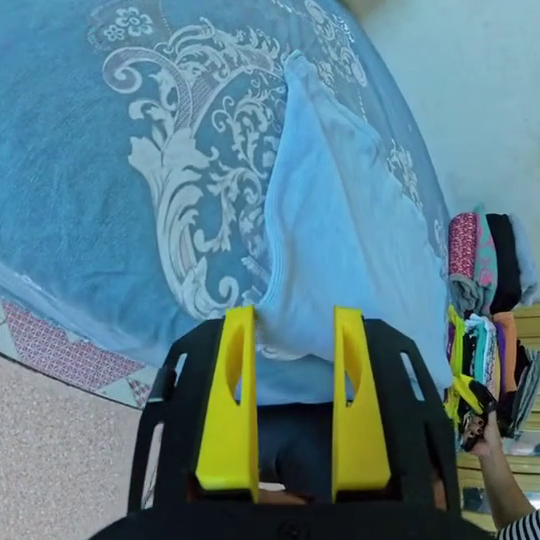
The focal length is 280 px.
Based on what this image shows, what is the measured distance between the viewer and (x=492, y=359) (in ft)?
3.315

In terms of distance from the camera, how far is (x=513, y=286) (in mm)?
1126

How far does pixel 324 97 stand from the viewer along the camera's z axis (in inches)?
22.21

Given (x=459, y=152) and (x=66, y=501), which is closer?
(x=66, y=501)

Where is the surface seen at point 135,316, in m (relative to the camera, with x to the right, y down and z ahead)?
(-0.133, 0.041, 0.257)

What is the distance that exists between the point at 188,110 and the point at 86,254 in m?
0.201

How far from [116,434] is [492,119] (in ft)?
7.069

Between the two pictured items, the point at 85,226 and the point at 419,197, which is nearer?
the point at 85,226

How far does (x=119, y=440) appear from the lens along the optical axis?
0.796 metres

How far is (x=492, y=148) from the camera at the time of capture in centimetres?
117.4

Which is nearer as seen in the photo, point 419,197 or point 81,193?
point 81,193

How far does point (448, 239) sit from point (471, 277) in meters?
0.280

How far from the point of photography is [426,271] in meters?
0.907

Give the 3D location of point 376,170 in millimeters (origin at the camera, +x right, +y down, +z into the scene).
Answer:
(261, -258, 664)

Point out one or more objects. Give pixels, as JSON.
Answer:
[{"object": "blue long-sleeve", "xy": [330, 230]}, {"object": "bed", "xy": [9, 92]}]

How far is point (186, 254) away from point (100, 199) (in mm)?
96

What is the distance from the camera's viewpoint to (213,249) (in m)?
0.296

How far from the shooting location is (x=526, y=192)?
125.7 centimetres
